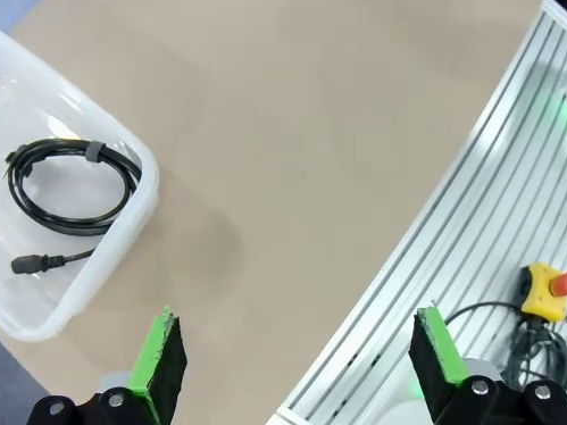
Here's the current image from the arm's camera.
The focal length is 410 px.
Which is nearest the camera out of the spot at (327, 399) and the spot at (317, 283)?
[1] the spot at (327, 399)
[2] the spot at (317, 283)
-> [2]
Which is nearest the camera out of the spot at (319, 238) and the spot at (524, 173)?
[1] the spot at (524, 173)
[2] the spot at (319, 238)
-> [2]
does the camera sit more than 35 in from the spot at (502, 225)
[1] No
[2] Yes
-> [1]
Find the depth of the spot at (541, 275).
[1] 9.9 in
[2] 21.6 in
[3] 4.5 in
-> [2]
Can you tell how far the spot at (383, 380) is from the camera?
[1] 12.1 in
[2] 22.2 in
-> [2]
